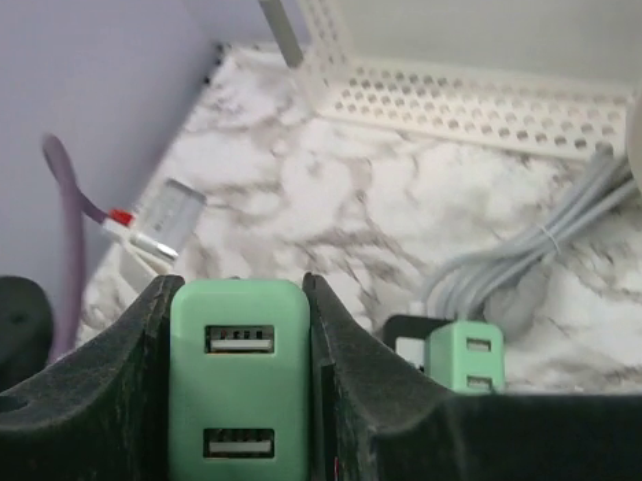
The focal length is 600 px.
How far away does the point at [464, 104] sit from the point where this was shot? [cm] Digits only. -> 53.5
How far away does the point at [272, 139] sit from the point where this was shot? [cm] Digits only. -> 60.8
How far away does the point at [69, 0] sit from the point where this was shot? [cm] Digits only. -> 56.4
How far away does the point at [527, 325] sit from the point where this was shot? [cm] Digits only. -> 43.1
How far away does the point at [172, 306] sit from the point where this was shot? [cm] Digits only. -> 10.8
